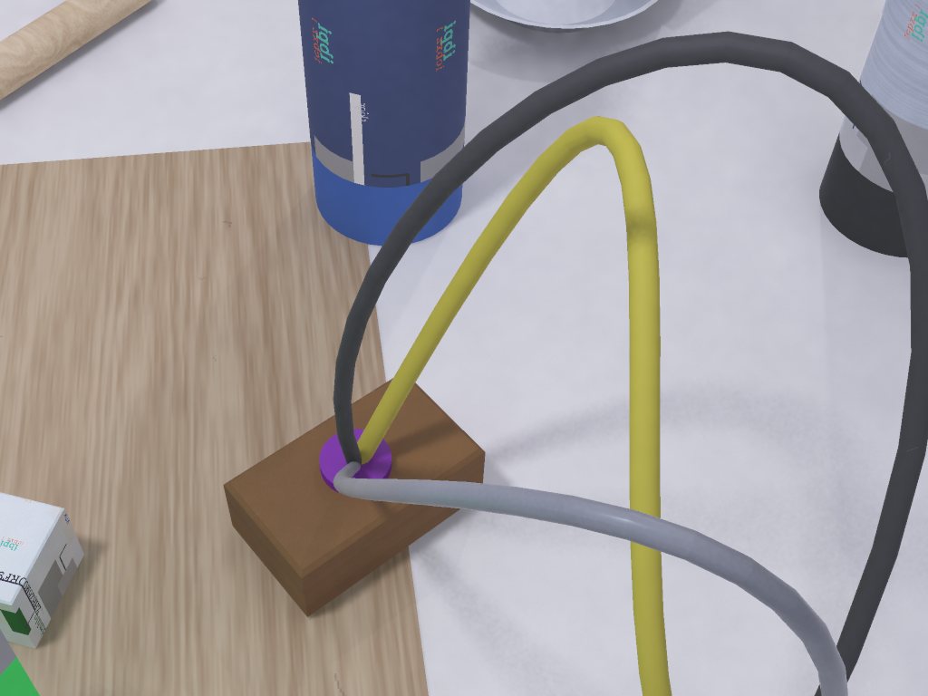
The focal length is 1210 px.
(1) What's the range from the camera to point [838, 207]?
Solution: 616 millimeters.
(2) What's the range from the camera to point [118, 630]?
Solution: 470 millimeters.
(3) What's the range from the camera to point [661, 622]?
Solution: 318 millimeters.
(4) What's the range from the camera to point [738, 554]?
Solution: 176 millimeters.
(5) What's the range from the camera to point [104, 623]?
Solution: 472 millimeters.
